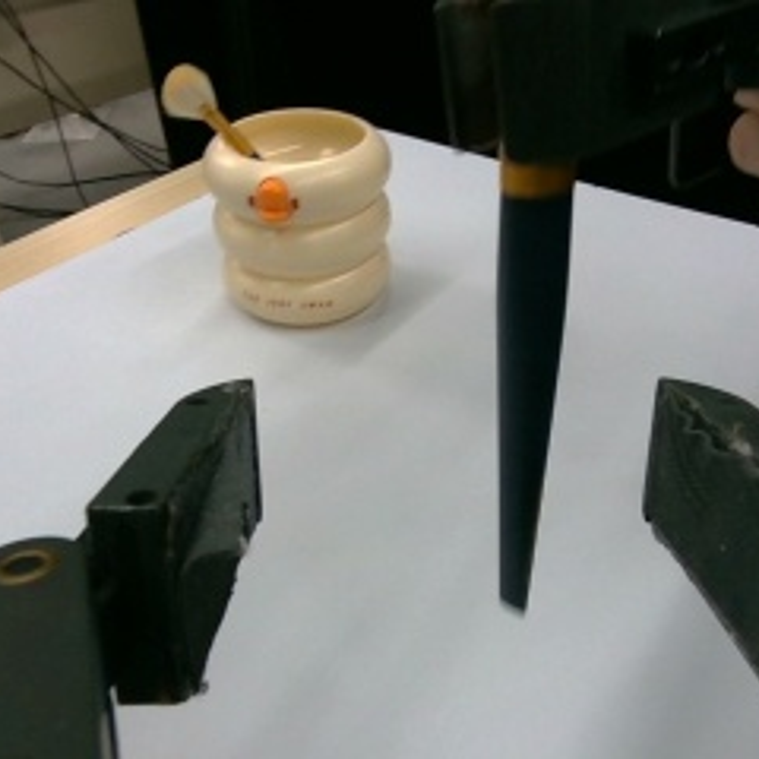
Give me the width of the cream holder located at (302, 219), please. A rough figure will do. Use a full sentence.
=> For the cream holder located at (302, 219), the width is 10 centimeters.
